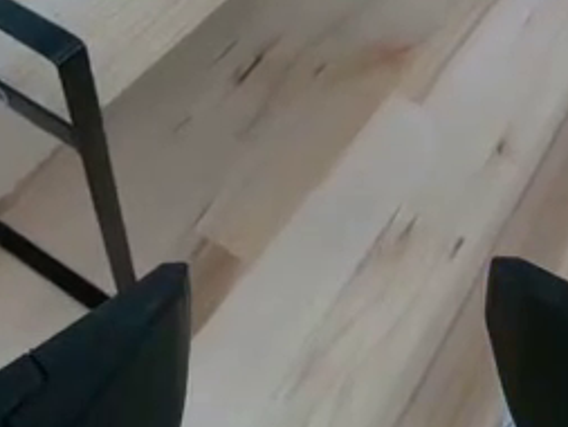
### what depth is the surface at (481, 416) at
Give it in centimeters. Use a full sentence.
The range from the camera to the surface at (481, 416) is 33.8 cm.

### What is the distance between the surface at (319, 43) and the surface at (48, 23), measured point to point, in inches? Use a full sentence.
The segment joining the surface at (319, 43) and the surface at (48, 23) has a length of 11.1 in.

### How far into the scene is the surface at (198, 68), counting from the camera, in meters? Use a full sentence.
From the viewpoint of this photo, the surface at (198, 68) is 0.445 m away.

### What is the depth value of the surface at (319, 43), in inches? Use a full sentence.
The surface at (319, 43) lies at roughly 18.3 in from the camera.

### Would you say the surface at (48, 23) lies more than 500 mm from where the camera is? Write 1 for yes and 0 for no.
0

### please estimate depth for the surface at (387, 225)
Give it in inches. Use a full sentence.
From the lens, the surface at (387, 225) is about 15.4 in away.

